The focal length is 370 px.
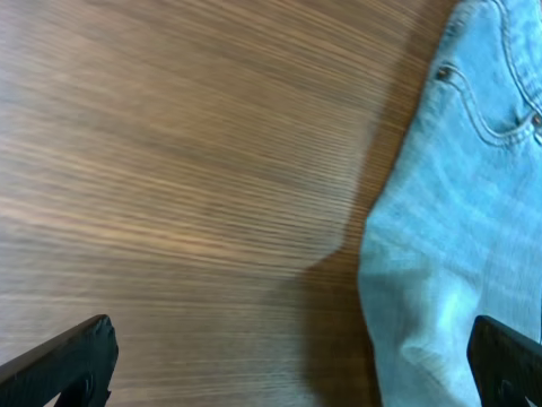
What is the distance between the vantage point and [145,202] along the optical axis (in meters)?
0.172

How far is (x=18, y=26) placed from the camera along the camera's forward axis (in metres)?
0.146

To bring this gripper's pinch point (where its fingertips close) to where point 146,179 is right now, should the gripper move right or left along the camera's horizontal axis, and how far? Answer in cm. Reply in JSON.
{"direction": "left", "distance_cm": 6.2}

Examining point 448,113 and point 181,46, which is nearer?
point 181,46

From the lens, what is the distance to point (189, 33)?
17.0 centimetres

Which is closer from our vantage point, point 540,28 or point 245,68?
point 245,68

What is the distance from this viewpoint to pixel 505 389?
79 mm

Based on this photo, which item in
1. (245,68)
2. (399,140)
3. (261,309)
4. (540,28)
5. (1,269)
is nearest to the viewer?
(1,269)

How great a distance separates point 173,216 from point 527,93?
26.8 centimetres

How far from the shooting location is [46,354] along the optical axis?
0.073 metres

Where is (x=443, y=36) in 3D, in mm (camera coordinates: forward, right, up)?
(228, 111, 107)

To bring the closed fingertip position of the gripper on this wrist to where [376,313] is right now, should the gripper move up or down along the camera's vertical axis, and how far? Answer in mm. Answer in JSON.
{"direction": "down", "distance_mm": 35}

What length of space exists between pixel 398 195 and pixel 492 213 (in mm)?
94

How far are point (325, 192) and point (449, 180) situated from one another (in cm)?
9.6

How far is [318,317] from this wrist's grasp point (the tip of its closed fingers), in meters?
0.130

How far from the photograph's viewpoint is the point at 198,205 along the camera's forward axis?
18.2cm

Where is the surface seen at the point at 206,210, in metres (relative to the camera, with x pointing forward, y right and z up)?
(0.184, -0.032, -0.004)

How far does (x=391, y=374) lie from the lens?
21.7cm

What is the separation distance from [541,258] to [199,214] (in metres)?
0.292

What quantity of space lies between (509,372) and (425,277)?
0.168m

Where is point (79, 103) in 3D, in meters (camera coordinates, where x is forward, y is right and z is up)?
(0.157, -0.079, 0.042)

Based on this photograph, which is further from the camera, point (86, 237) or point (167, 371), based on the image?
point (167, 371)

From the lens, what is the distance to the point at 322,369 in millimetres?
225

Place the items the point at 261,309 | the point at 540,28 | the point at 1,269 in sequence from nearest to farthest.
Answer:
the point at 1,269 < the point at 261,309 < the point at 540,28

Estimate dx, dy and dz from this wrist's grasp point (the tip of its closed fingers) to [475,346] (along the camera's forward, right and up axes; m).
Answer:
(-0.006, 0.047, -0.002)

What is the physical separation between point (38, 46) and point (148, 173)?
0.064m

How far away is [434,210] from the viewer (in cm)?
23.9
